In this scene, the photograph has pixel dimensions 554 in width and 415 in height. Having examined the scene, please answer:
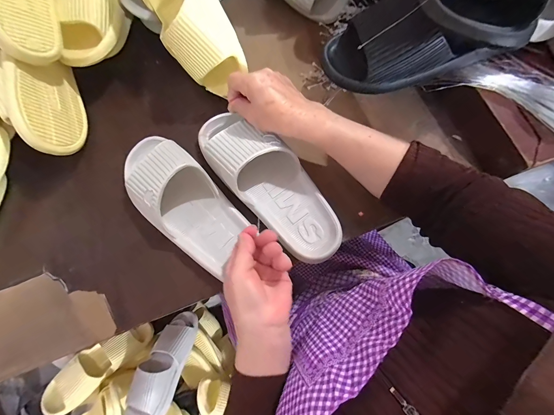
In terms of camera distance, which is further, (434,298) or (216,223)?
(216,223)

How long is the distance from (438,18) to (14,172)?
605 millimetres

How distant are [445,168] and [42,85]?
54.3 centimetres

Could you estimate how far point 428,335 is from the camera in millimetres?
239

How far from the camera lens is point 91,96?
0.45 metres

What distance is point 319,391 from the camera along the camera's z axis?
228 millimetres

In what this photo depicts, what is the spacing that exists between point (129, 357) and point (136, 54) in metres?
0.77

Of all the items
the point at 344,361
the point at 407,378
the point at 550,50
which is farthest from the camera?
the point at 550,50

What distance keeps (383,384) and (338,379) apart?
0.114ft

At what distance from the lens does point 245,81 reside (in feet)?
1.13

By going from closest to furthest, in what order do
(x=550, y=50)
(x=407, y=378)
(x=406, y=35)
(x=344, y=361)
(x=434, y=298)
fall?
(x=407, y=378) → (x=344, y=361) → (x=434, y=298) → (x=406, y=35) → (x=550, y=50)

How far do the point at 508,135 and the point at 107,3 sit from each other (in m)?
0.60

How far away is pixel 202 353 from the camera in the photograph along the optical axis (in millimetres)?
785

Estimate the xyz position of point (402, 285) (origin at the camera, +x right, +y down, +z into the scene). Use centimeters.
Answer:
(10.8, 6.8, 24.1)

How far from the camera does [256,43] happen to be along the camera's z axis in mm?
491

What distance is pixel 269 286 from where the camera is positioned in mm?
305

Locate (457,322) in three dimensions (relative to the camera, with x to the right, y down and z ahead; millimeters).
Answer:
(148, 95, 229)

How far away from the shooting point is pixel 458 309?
239 mm

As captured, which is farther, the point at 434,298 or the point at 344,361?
the point at 434,298

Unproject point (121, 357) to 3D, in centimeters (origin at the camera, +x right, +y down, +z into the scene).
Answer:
(-43.1, 41.4, 73.3)

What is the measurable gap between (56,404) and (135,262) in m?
0.60

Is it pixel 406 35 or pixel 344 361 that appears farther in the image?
pixel 406 35

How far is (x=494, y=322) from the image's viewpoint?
0.21 m
